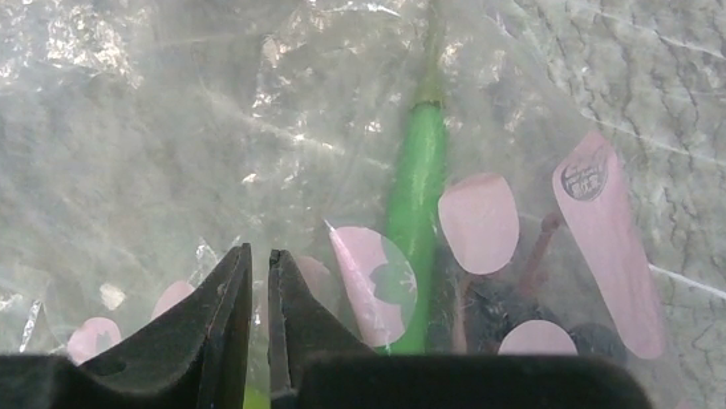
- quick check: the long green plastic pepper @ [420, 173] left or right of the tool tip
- That's right.
